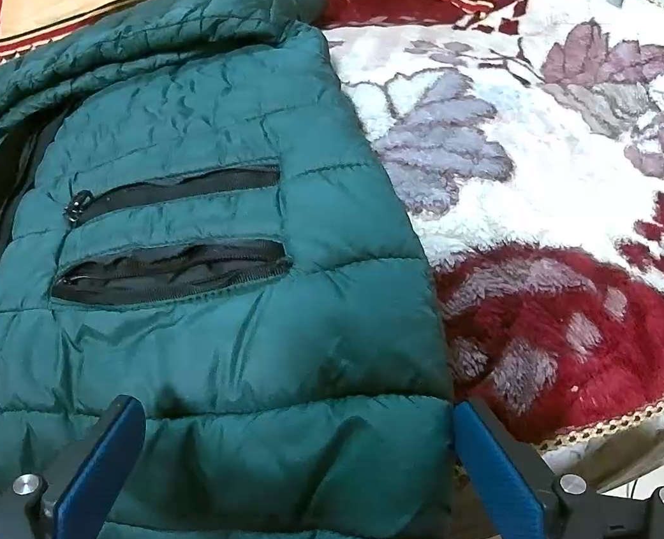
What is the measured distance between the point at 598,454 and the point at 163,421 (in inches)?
7.71

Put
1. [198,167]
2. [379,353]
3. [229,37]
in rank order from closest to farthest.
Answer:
[379,353], [198,167], [229,37]

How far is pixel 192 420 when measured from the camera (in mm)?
115

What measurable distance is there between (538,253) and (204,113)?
0.593ft

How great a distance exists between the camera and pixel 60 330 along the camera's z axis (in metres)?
0.133

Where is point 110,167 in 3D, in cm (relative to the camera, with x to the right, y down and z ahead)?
(-11.5, -5.6, 18.0)

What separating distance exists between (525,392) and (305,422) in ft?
0.298

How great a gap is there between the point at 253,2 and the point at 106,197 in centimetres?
18.8

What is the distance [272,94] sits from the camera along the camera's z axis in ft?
0.640

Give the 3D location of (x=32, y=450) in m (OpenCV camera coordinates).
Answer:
(-0.123, 0.074, 0.115)

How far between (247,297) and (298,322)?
0.021 m

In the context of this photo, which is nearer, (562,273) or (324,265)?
(324,265)

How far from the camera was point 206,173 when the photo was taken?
166 mm

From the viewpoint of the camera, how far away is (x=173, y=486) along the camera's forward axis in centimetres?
10.8

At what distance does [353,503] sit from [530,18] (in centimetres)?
42.6

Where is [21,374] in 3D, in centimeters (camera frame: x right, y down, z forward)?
(-13.0, 4.3, 12.4)

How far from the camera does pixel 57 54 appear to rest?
0.796 feet

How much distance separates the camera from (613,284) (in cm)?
15.2

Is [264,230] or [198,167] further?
[198,167]

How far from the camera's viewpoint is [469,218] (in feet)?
0.569

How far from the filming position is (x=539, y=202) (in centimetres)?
17.8

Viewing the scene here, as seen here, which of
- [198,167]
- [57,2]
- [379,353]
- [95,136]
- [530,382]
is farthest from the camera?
[57,2]

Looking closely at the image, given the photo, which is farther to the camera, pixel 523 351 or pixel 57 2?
pixel 57 2
